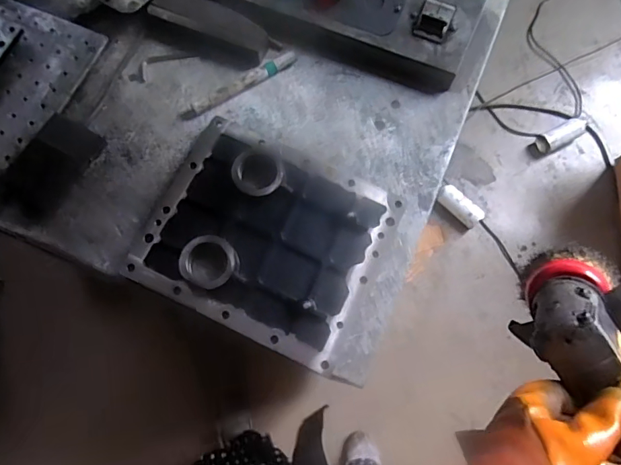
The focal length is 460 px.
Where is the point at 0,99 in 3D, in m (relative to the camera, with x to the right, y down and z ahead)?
(-0.380, -0.163, 0.562)

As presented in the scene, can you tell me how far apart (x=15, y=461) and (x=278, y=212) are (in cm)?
129.7

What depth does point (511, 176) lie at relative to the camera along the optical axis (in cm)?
136.1

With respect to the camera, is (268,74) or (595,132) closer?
(268,74)

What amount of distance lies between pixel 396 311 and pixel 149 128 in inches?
34.88

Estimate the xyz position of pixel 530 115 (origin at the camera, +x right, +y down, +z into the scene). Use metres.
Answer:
(0.675, -0.360, 1.407)

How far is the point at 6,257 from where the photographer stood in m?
1.236

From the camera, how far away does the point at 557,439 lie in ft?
0.898

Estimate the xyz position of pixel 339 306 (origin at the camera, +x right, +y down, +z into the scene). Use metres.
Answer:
(0.030, 0.078, 0.480)

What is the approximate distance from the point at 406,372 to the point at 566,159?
0.796 meters

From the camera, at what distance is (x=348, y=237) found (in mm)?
500

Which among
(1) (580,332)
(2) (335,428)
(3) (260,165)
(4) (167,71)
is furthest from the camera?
(2) (335,428)

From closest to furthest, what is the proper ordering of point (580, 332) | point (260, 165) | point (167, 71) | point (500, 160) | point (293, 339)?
point (580, 332) → point (293, 339) → point (260, 165) → point (167, 71) → point (500, 160)

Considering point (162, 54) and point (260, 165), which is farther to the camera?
point (162, 54)

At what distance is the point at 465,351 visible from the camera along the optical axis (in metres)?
1.250

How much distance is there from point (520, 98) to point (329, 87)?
1.100 meters

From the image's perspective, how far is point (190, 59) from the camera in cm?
57.9

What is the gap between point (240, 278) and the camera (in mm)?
483

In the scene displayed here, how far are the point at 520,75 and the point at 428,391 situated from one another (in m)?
1.006

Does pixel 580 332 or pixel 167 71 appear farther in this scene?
pixel 167 71

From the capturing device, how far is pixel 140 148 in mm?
547

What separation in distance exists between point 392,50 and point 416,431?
100.6 cm

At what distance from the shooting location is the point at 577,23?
1514 millimetres
